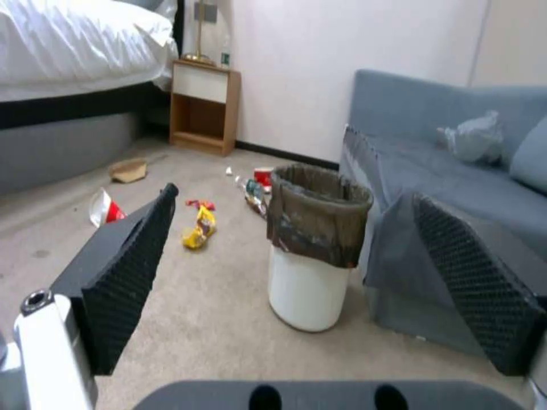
### Does the trash can measure less than 9.2 centimeters from side to side?
No.

